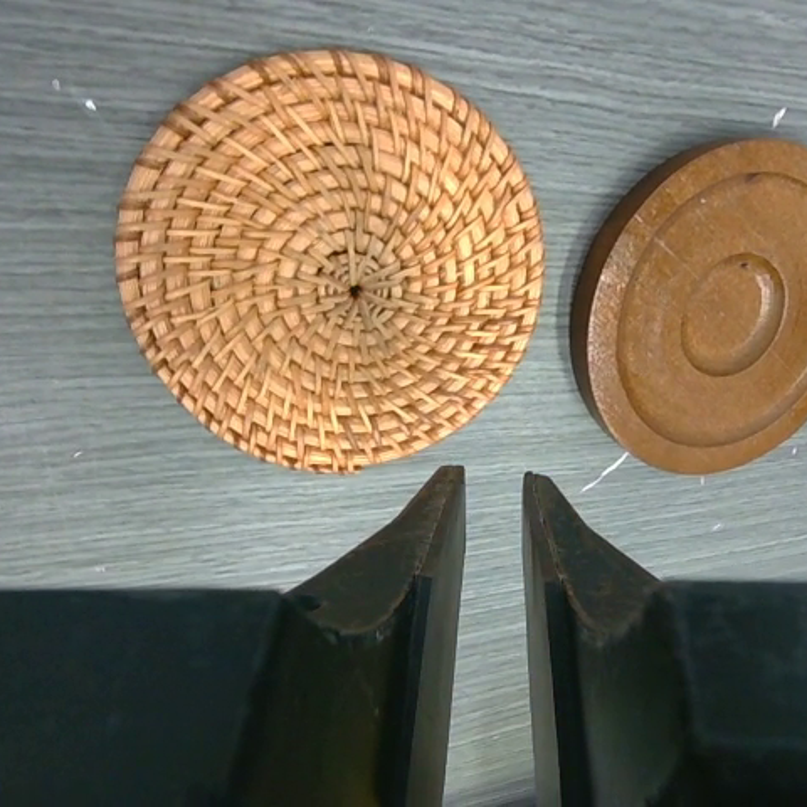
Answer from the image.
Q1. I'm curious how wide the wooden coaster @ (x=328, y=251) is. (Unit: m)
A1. Roughly 0.103 m.

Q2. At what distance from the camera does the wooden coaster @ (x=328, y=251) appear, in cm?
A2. Roughly 16.3 cm.

